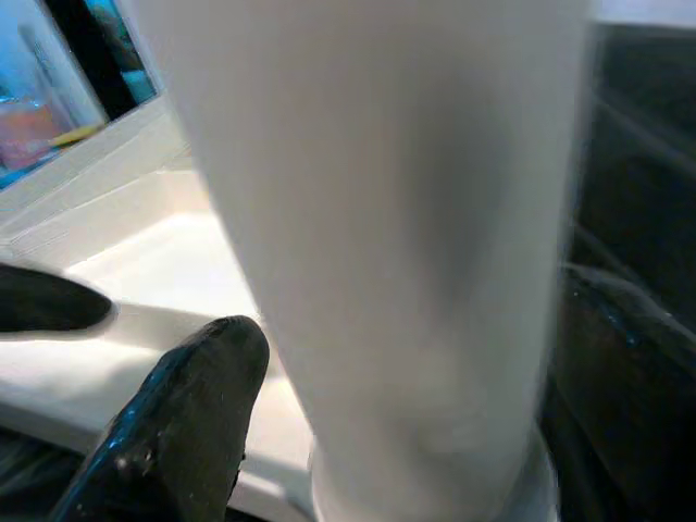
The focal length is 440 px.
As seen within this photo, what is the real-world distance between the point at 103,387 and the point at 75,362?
24mm

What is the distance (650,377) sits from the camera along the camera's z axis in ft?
0.20

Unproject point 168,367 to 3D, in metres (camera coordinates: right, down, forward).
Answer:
(-0.029, 0.018, 0.070)

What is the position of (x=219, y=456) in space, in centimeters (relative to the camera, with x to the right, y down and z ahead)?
(-2.1, 3.3, 7.2)

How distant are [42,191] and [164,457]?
0.30m

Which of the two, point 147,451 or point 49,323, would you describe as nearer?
point 147,451

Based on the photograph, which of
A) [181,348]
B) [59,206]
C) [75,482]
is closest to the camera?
[75,482]

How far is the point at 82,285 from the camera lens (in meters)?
0.15

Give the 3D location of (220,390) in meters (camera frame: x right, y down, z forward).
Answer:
(-0.022, 0.023, 0.075)

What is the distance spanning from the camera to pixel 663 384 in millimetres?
60

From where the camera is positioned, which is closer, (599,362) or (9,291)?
(599,362)

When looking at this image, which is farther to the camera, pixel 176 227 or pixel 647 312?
pixel 176 227

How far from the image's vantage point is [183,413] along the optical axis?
6.5 cm

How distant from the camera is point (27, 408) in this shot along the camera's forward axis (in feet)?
0.60

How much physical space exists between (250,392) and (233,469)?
1.5cm

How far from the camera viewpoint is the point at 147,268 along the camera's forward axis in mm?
253

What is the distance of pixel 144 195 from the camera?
301mm

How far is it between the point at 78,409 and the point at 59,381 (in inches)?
0.87

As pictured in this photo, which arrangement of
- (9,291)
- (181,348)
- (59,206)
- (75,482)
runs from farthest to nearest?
1. (59,206)
2. (9,291)
3. (181,348)
4. (75,482)

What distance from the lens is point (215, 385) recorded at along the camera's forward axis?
0.07 m

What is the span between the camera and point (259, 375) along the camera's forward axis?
0.10 m

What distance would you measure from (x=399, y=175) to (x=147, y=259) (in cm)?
25.2

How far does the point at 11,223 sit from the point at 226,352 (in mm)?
261
